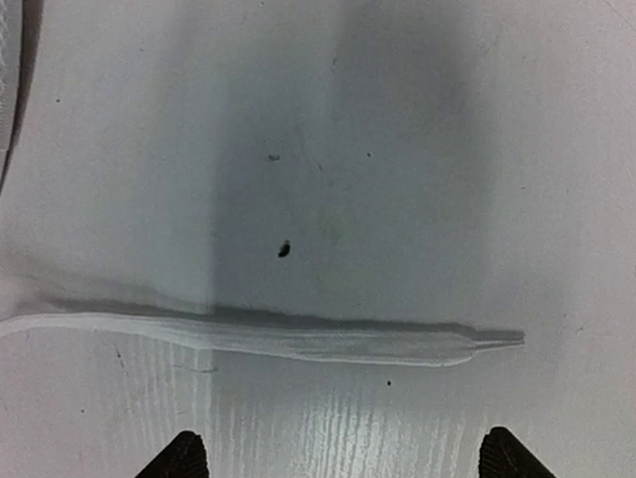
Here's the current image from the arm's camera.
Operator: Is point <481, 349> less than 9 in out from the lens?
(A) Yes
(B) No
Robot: A
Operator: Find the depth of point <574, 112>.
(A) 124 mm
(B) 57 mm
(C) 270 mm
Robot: A
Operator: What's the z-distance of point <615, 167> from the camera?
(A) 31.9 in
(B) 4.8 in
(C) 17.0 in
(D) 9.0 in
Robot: B
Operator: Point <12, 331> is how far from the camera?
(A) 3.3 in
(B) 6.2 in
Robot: B
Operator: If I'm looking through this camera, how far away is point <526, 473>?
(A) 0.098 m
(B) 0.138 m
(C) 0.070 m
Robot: C
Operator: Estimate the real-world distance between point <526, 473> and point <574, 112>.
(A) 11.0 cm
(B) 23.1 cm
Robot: A
